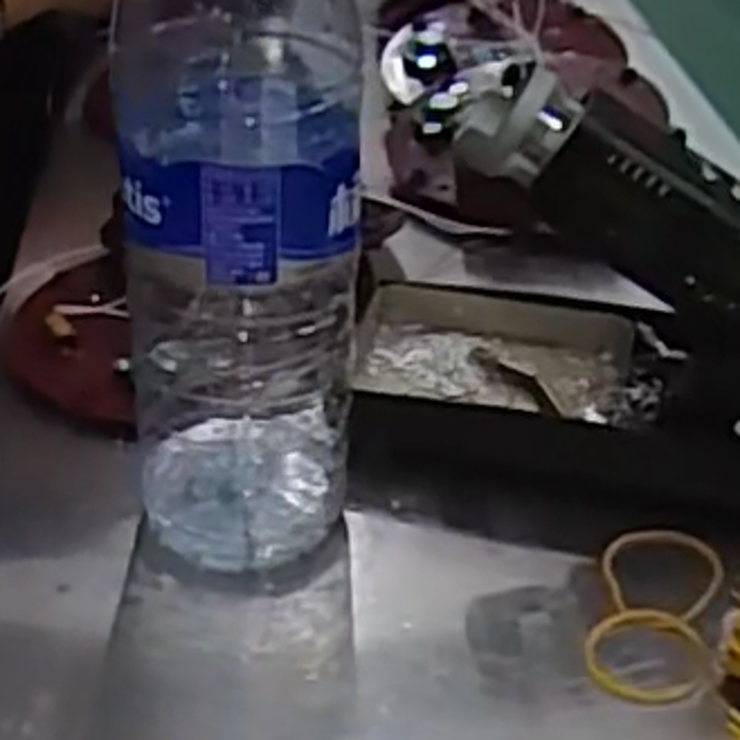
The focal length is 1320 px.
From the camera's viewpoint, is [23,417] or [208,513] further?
[23,417]

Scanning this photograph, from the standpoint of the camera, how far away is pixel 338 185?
33.2 cm

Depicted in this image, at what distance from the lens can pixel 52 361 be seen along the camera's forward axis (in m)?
0.47

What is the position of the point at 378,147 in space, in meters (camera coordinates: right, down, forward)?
(0.004, -0.111, 0.659)

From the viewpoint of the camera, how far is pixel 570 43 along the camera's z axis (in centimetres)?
68.5

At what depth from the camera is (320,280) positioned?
1.123 ft

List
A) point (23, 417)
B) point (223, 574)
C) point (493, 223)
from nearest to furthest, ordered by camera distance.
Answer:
point (223, 574), point (23, 417), point (493, 223)

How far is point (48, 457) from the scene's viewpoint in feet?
1.49

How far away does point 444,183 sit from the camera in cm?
57.7

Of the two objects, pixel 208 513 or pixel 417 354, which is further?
pixel 417 354

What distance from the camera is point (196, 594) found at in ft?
1.34

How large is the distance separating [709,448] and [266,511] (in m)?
0.13

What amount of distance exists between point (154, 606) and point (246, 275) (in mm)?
133

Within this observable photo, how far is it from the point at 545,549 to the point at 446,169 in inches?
8.47

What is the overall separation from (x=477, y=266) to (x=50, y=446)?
20.3 centimetres

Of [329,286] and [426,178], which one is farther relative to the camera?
[426,178]

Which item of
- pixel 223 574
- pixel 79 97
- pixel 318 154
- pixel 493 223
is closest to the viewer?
pixel 318 154

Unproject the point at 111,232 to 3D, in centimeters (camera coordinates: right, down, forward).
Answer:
(-11.1, -5.9, 55.6)

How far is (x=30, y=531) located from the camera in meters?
0.44

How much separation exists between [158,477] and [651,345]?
173 millimetres

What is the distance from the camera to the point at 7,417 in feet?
1.53

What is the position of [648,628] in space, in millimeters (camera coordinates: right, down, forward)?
(77, 72, 378)

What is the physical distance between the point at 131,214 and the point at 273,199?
44 mm
